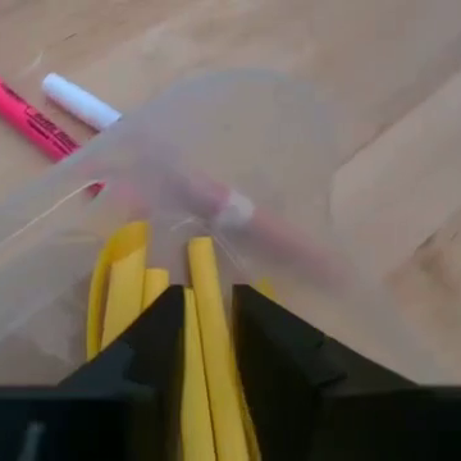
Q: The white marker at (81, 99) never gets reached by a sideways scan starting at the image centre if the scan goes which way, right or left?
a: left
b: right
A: b: right
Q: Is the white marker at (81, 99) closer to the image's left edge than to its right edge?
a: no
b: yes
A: b: yes
